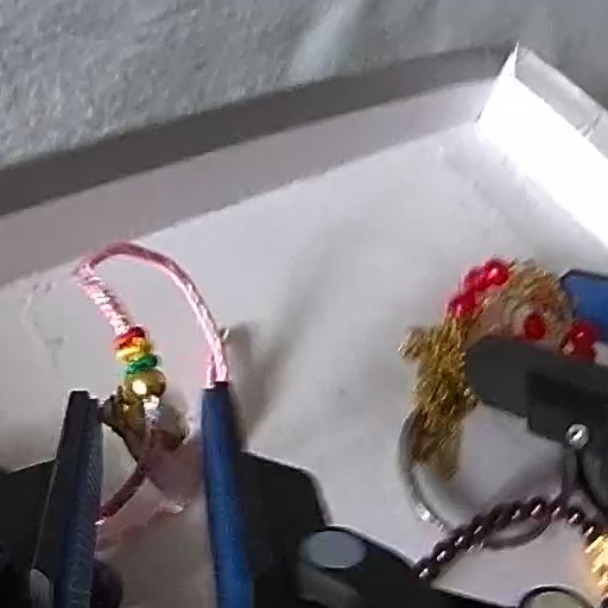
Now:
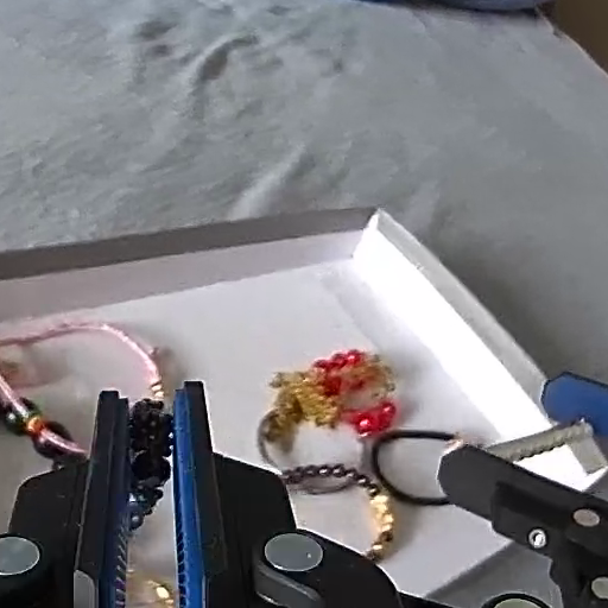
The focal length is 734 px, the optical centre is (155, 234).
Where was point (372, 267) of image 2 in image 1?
[512, 134]
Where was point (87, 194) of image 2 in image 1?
[76, 63]
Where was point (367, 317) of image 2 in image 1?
[518, 210]
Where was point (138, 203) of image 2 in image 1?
[155, 67]
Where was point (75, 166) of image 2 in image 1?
[55, 25]
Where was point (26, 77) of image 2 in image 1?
out of view
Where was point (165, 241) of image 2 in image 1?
[208, 127]
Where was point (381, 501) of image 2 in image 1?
[603, 544]
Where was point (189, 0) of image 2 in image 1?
out of view
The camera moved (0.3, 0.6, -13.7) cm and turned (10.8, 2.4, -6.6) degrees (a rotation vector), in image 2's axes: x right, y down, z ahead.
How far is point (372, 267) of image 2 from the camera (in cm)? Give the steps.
Match in image 1: (512, 134)
Lens distortion: too large to triangulate
Depth by eye ~ 38.4 cm
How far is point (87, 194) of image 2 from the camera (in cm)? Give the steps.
Match in image 1: (76, 63)
Lens distortion: small
With the camera's turn undone = (76, 63) rotated by (-10.8, -2.4, 6.6) degrees = (59, 194)
Shift in x = 59 - 87 = -28 px
Pixels from centre = 59 - 155 = -96 px
Depth = (focal length * move right - pixels from centre * move ahead) / shift = (734 * 0.3 - (-96) * (-13.7)) / (-28) = (220.2 - 1315.2) / (-28) = -1095 / (-28) = 39.1 cm
